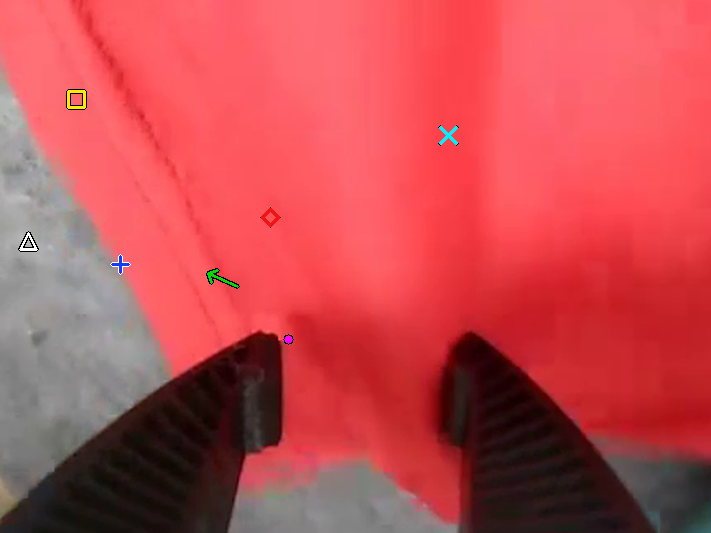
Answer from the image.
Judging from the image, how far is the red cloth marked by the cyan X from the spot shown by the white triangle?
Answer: roughly 2.9 inches
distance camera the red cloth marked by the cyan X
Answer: roughly 4.5 inches
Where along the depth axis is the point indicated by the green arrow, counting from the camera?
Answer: roughly 5.1 inches
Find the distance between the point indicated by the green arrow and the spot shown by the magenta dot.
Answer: roughly 0.7 inches
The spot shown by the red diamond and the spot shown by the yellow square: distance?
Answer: roughly 1.4 inches
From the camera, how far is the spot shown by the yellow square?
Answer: roughly 4.5 inches
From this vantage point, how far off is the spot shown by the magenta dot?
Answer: roughly 5.2 inches
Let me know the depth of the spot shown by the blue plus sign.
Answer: roughly 5.1 inches
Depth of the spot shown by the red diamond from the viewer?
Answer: roughly 4.8 inches
